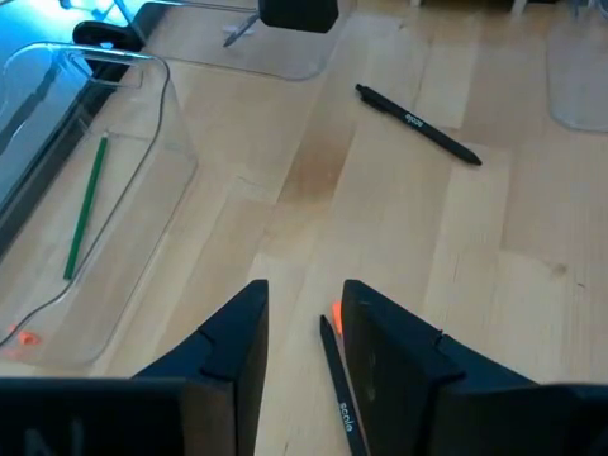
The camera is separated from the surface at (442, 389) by 5.8 centimetres.
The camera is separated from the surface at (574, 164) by 36.7 centimetres.
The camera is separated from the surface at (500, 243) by 33.9 centimetres.
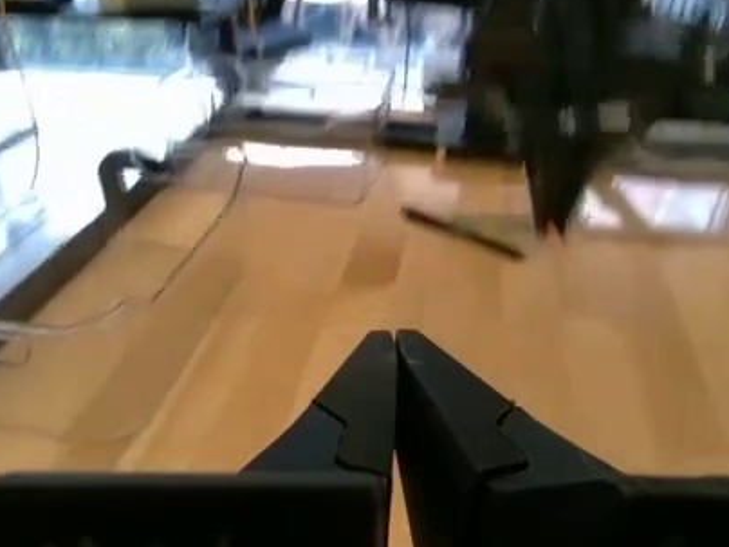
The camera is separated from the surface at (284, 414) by 39.6 centimetres.
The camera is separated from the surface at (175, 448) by 37.2 centimetres.
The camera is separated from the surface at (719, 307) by 50.0 centimetres.
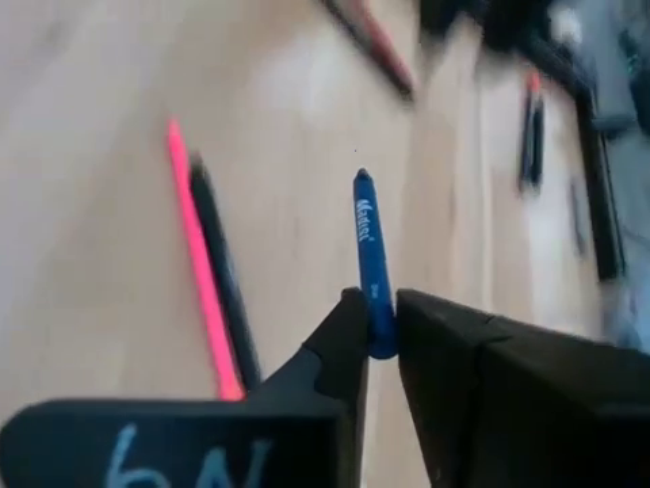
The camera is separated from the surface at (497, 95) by 46.0 centimetres.
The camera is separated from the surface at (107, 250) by 21.5 centimetres.
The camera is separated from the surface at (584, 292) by 41.0 centimetres.
